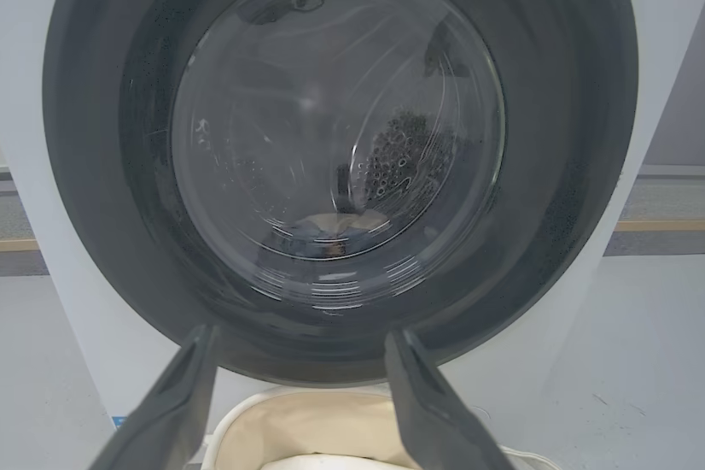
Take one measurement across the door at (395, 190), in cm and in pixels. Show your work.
Real size ≈ 46.8 cm
Endpoints: (59, 190), (613, 190)
Apparent size = 613 - 59 = 554 px
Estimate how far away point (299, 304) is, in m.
0.448
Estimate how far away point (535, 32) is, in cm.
30.1
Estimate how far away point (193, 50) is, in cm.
32.0
